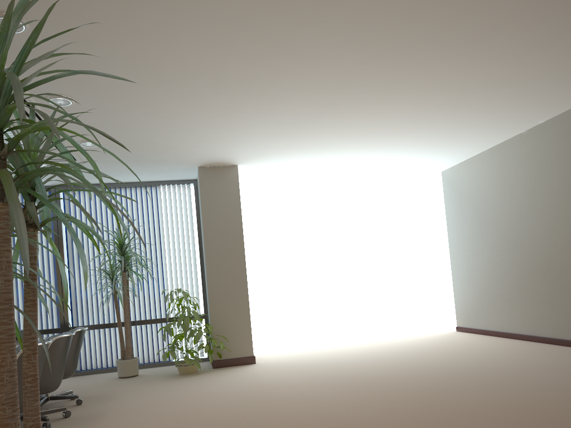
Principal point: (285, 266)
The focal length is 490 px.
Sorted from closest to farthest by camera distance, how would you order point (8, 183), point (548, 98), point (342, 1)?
point (8, 183), point (342, 1), point (548, 98)

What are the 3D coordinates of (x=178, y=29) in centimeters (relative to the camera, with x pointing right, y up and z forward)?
(-78, 171, 355)

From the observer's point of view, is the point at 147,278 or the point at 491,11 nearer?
the point at 491,11

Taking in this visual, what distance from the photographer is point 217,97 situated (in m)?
4.85

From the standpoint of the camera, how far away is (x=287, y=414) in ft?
14.2

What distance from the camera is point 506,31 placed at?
4.01 meters

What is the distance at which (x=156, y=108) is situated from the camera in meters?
5.00

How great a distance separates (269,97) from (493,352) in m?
4.42

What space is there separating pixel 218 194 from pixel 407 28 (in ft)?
13.8

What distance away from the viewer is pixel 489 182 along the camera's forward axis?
26.1 feet

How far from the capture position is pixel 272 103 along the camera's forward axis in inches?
202

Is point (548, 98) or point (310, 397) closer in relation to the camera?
point (310, 397)

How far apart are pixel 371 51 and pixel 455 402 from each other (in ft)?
10.1

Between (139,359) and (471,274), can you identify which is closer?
(139,359)

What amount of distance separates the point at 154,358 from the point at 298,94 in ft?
16.7

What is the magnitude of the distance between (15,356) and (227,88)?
153 inches

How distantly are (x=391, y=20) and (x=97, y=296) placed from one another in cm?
624

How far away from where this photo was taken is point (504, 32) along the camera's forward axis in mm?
4020

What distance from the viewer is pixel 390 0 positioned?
3422 millimetres

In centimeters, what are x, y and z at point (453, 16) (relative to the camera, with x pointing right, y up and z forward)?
(127, 188, 371)

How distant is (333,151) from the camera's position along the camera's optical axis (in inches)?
286

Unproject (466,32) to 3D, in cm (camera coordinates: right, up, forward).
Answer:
(146, 189, 397)

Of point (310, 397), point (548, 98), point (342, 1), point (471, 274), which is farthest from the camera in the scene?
point (471, 274)
